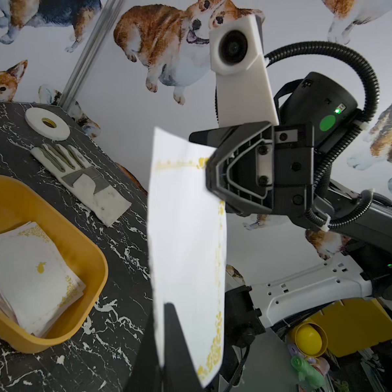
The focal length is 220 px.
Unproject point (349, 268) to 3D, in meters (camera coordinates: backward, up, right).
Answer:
(-0.427, -0.118, 0.260)

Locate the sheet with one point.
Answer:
(186, 237)

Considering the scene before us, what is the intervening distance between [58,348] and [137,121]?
1.991 feet

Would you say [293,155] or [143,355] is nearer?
[143,355]

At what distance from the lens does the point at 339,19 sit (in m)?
0.565

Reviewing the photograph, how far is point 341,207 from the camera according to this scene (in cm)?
29.1

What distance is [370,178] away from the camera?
0.642 m

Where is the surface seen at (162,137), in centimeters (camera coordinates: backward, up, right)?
(-8.8, 2.3, -1.4)

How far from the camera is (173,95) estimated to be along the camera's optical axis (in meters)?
0.669

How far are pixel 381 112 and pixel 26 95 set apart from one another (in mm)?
953

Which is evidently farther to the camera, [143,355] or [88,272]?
[88,272]

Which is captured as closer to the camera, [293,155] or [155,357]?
[155,357]

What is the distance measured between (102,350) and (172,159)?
1.188ft

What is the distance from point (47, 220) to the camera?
33.6cm

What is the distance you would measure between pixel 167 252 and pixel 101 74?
0.783m

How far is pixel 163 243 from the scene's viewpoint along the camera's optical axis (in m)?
0.085

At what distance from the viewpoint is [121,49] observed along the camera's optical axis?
2.149ft

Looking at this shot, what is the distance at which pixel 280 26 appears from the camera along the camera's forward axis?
58.5 centimetres
